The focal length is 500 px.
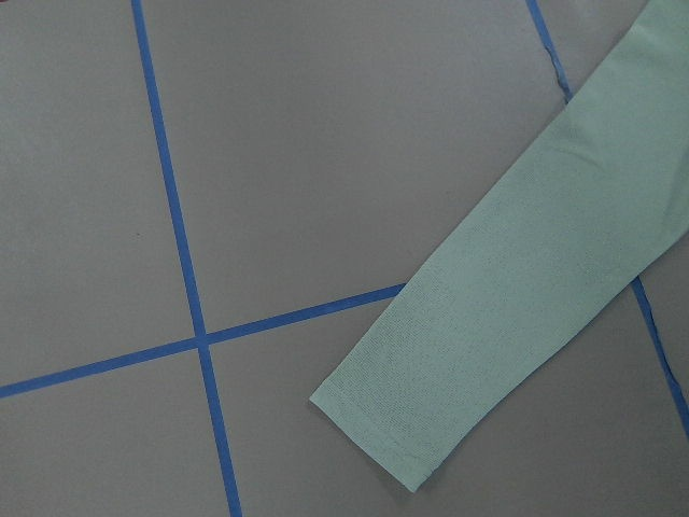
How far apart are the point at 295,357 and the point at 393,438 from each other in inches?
4.39

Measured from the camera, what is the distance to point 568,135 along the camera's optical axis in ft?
1.608

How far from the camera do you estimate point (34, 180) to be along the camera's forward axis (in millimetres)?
487

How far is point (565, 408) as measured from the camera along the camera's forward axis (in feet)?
1.448

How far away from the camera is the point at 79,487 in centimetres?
43.3

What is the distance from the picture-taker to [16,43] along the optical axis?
516 millimetres

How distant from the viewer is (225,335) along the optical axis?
0.457m

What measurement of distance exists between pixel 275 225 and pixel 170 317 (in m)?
0.128

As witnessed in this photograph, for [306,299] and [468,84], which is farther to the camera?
[468,84]

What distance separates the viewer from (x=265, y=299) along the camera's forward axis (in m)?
0.463

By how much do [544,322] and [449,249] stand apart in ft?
0.353

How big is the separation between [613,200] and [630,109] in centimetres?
9.9

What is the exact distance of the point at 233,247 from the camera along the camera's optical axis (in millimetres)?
473

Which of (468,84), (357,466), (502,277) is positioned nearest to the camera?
(357,466)

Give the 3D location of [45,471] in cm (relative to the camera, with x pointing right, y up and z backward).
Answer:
(-26.2, -18.3, -43.6)

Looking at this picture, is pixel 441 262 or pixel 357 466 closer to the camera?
pixel 357 466

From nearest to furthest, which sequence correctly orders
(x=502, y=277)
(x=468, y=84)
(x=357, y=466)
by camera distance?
(x=357, y=466), (x=502, y=277), (x=468, y=84)

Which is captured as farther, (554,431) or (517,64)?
(517,64)

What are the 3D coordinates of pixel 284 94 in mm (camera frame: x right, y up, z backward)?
(-61, 168, -503)

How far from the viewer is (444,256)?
0.468 m

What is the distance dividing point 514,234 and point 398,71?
0.199 metres

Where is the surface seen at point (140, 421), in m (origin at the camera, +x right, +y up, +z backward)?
(-0.181, -0.142, -0.443)

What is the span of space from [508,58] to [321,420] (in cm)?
39.9
